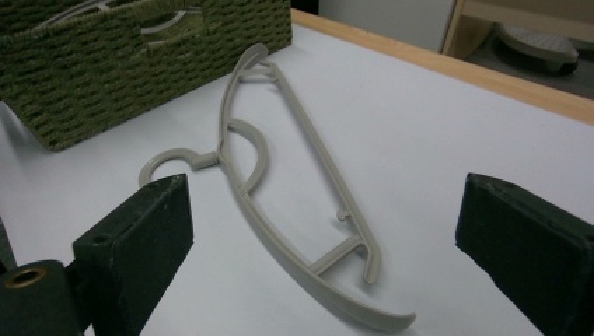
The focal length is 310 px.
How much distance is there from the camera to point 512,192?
79 mm

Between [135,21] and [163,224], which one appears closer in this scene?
[163,224]

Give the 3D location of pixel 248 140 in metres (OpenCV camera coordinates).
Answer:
(-0.054, -0.030, 0.343)

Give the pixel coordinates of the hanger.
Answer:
[293, 182]

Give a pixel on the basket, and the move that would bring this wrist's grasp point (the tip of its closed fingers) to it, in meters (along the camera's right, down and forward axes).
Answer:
(139, 62), offset (-0.193, -0.130, 0.243)

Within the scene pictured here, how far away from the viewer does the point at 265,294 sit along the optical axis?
22.2 centimetres

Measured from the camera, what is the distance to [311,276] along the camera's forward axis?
0.708 feet

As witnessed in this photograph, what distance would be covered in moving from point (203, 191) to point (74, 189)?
0.14 meters

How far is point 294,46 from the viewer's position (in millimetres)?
499

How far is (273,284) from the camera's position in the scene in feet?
0.74

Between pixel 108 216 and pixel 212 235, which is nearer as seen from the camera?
pixel 108 216

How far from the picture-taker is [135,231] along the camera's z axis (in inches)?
2.55

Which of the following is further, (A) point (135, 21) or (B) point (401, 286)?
(A) point (135, 21)

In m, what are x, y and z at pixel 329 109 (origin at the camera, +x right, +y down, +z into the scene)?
(0.041, -0.071, 0.374)

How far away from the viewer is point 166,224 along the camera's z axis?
0.08 metres

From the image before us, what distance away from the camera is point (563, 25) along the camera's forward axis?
42.51 inches

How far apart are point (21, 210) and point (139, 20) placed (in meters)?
0.23

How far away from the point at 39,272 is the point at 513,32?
2028 mm

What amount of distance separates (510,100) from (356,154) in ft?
0.70
